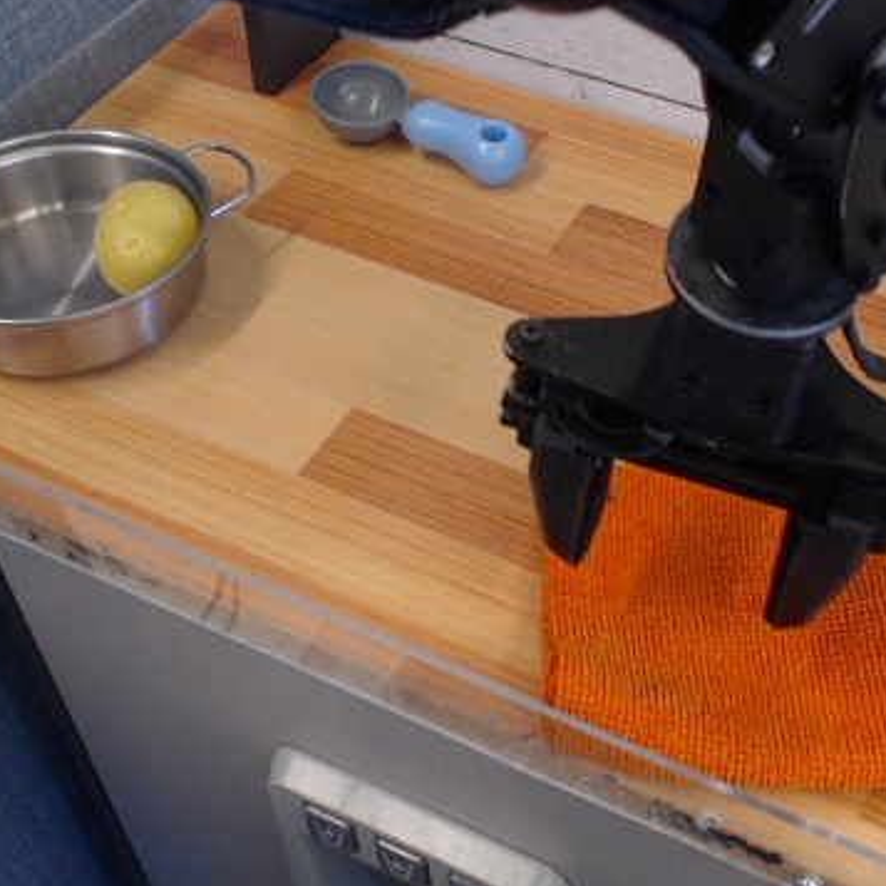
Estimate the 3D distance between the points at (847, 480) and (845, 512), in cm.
0.7
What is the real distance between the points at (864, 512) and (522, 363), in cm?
8.2
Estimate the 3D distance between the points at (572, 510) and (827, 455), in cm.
6.6
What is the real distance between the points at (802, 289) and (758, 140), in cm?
3.3
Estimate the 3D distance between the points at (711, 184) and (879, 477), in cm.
8.8
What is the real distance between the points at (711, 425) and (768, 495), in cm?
3.2
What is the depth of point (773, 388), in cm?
30.9
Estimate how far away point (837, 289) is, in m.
0.293
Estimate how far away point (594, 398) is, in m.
0.347
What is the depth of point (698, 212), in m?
0.292
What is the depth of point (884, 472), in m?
0.325
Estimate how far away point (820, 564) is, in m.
0.344
